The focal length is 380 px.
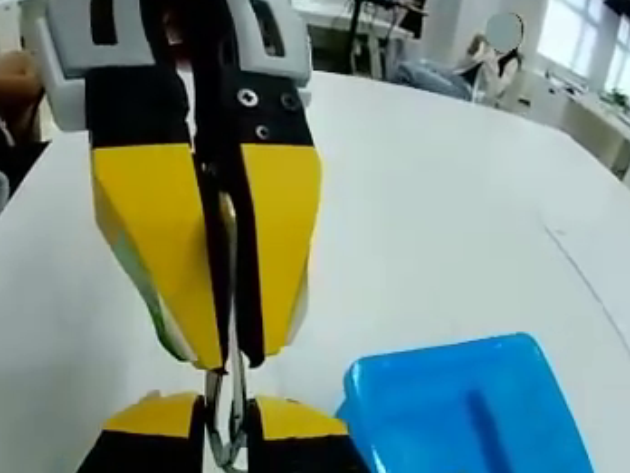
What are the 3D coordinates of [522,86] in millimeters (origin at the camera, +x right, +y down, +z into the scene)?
(2136, -1414, 3198)

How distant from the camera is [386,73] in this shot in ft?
7.10

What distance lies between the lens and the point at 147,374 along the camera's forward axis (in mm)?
176

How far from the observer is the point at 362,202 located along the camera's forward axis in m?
0.36

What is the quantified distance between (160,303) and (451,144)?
55.9 cm

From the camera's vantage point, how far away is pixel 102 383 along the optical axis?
0.16 m

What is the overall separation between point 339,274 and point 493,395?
13.7 cm

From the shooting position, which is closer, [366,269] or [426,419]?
[426,419]

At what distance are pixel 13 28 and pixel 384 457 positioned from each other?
3.76 meters

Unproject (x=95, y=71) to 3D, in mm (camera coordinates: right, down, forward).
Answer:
(-47, -37, 68)

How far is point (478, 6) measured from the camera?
11.287ft

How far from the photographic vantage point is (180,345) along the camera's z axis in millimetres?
71

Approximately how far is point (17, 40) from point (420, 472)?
3.82m

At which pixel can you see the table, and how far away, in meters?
[498, 216], 0.404 meters

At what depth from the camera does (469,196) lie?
0.42 m

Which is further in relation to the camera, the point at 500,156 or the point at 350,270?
the point at 500,156

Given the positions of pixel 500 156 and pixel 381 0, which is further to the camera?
pixel 381 0

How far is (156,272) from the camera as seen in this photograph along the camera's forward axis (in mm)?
67

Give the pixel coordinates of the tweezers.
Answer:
(225, 446)
